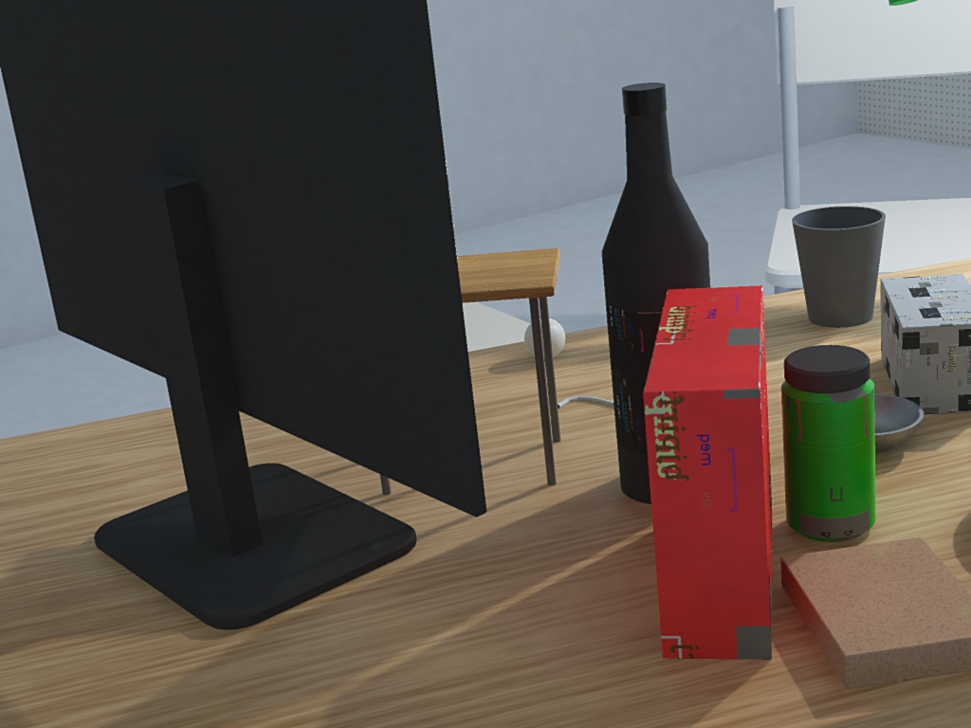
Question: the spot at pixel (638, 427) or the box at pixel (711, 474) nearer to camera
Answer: box at pixel (711, 474)

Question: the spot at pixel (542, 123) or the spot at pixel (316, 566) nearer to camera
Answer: spot at pixel (316, 566)

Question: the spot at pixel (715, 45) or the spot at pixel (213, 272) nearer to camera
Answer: spot at pixel (213, 272)

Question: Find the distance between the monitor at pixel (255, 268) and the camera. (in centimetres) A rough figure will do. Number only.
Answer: 91

